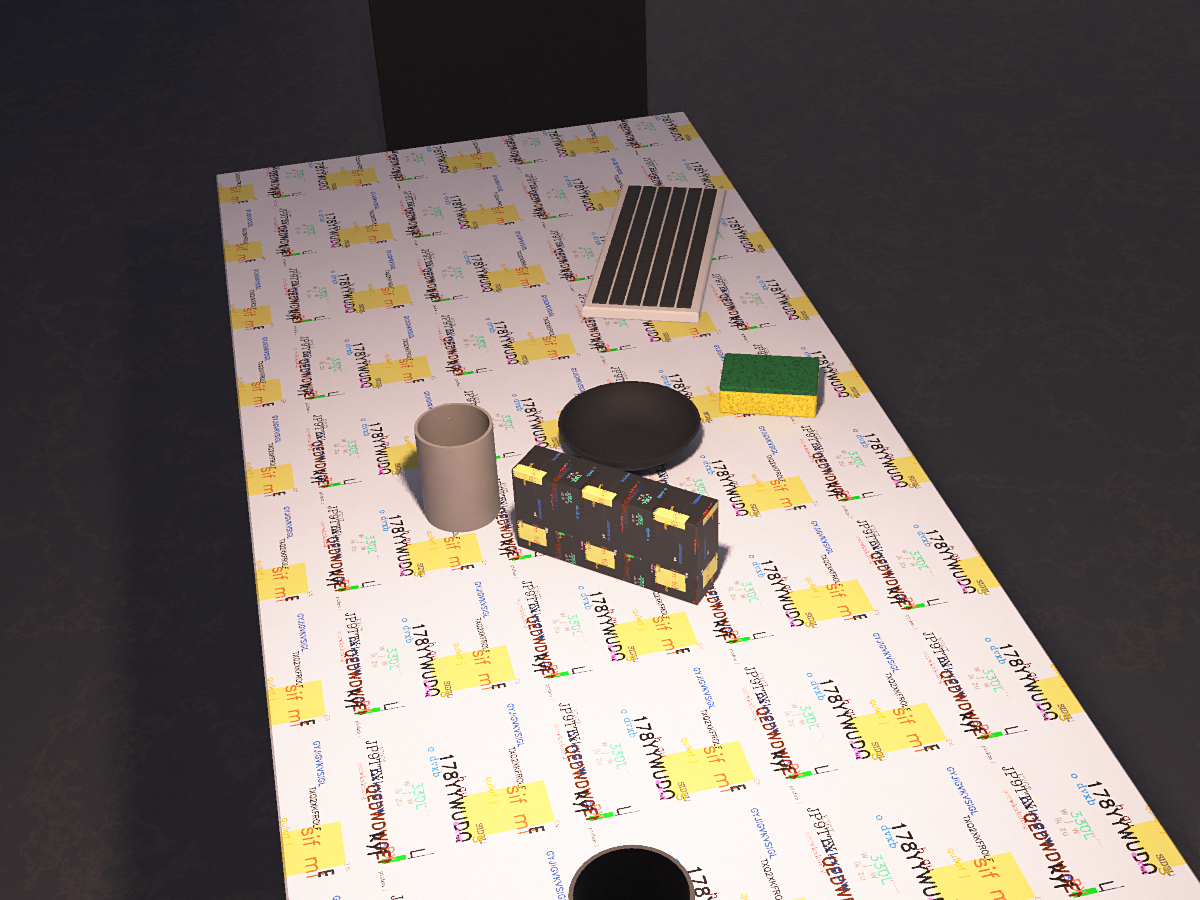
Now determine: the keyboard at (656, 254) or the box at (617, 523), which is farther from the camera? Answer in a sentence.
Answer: The keyboard is further.
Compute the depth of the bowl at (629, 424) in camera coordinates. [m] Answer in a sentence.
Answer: I'd estimate 1.64 meters.
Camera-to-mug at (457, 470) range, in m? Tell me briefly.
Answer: About 1.47 meters.
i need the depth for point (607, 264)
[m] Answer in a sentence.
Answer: Its depth is about 1.88 meters.
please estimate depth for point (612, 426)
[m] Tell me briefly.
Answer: Roughly 1.64 meters from the viewpoint.
